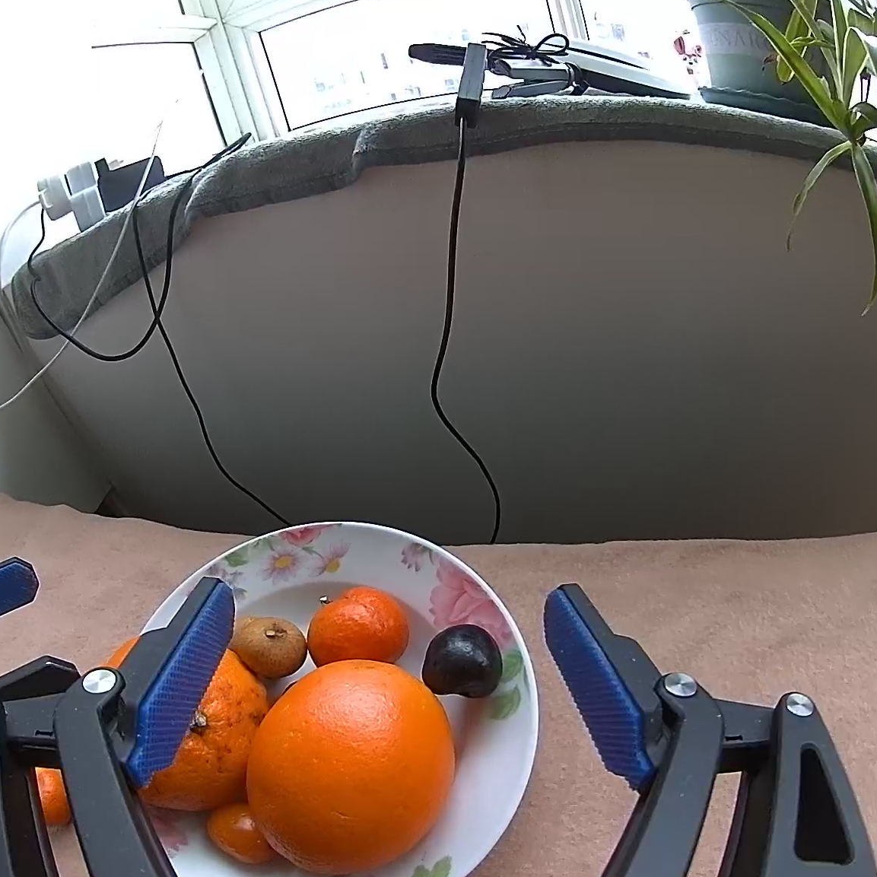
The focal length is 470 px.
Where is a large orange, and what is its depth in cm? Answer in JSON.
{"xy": [351, 767], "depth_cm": 10.6}
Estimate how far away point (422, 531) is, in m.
0.451
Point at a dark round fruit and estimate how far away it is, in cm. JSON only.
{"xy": [460, 656], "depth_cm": 14.3}
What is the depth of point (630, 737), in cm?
6.2
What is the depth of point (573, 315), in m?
0.271
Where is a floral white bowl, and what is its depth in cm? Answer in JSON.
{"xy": [278, 574], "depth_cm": 21.6}
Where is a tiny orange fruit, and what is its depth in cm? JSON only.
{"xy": [363, 622], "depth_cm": 16.5}
